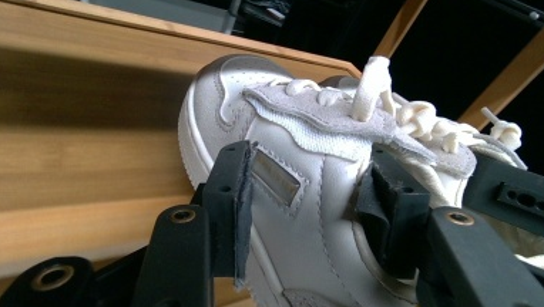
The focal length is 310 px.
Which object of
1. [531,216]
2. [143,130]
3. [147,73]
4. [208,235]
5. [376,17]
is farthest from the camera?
[376,17]

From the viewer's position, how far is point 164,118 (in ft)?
0.632

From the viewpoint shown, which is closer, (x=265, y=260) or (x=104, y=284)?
(x=104, y=284)

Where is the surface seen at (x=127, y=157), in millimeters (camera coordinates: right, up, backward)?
(-74, -2, -158)

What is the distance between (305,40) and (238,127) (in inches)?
62.89

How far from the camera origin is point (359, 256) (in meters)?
0.081

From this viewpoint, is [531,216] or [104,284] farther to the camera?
[531,216]

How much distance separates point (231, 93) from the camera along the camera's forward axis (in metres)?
0.129

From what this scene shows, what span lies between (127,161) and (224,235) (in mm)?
103

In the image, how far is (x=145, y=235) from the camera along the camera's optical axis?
0.127 m

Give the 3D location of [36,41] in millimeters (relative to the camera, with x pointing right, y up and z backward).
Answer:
(-151, 72, -198)

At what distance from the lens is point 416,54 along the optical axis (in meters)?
1.176

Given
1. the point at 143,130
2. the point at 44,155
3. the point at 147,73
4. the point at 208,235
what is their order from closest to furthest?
the point at 208,235 → the point at 44,155 → the point at 143,130 → the point at 147,73

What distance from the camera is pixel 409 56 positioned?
1.205 metres

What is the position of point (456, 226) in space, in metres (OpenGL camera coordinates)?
(0.039, -0.015, -0.064)

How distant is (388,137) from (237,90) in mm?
66

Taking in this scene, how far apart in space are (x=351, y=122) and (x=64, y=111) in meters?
0.152

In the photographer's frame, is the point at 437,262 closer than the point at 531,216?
Yes

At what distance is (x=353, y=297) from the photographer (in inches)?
3.14

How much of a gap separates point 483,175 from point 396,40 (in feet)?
0.890

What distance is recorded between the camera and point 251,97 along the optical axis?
11.4cm

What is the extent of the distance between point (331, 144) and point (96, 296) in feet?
0.227

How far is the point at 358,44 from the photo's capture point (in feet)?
4.794
